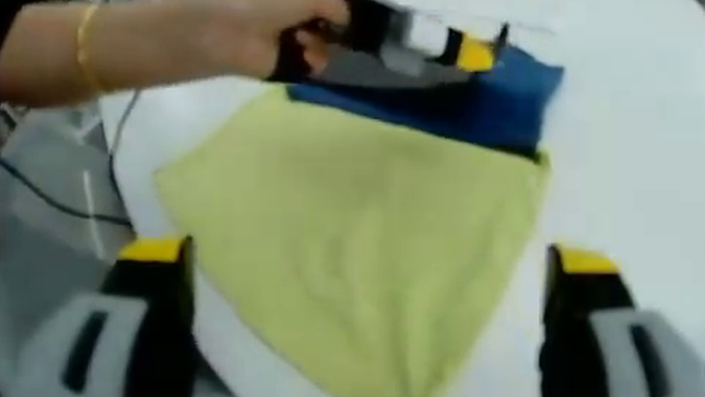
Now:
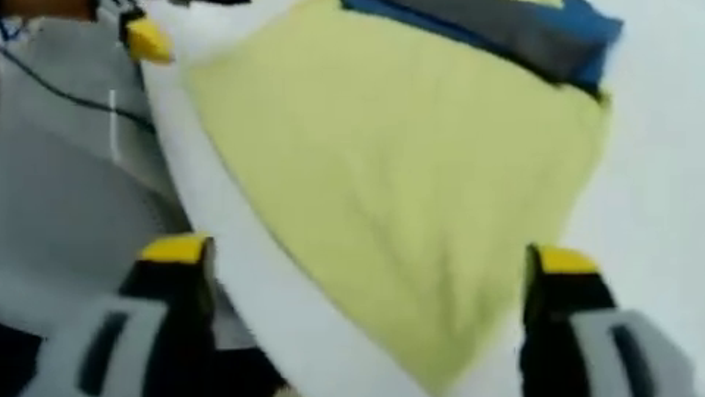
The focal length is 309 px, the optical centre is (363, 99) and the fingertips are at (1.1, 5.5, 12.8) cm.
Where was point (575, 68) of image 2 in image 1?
[512, 133]
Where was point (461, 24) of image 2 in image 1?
[402, 107]
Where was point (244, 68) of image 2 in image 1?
[206, 167]
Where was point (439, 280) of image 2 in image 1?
[395, 355]
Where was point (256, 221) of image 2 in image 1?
[235, 316]
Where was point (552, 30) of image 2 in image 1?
[490, 97]
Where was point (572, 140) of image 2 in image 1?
[508, 210]
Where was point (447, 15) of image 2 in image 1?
[388, 100]
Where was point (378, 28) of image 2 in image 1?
[323, 119]
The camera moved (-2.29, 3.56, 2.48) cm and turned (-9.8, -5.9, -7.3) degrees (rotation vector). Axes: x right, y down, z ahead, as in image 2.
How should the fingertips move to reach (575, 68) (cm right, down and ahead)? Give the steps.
Same point in image 1: (512, 133)
Lens distortion: too large to triangulate
Depth by eye ≈ 22.0 cm
Right of the camera ≈ 18.2 cm
Down from the camera ≈ -2.7 cm
Offset = (right, down, depth) - fingertips = (18.2, -2.7, 22.0) - (1.1, 5.5, 12.8) = (17.1, -8.2, 9.2) cm
Between the fingers? no
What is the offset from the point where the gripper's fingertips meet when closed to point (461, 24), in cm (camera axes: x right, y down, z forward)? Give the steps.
Same point in image 1: (402, 107)
Lens distortion: too large to triangulate
Depth by eye ≈ 29.1 cm
Right of the camera ≈ 9.8 cm
Down from the camera ≈ -7.6 cm
Offset = (right, down, depth) - fingertips = (9.8, -7.6, 29.1) - (1.1, 5.5, 12.8) = (8.7, -13.1, 16.3) cm
Between the fingers? no
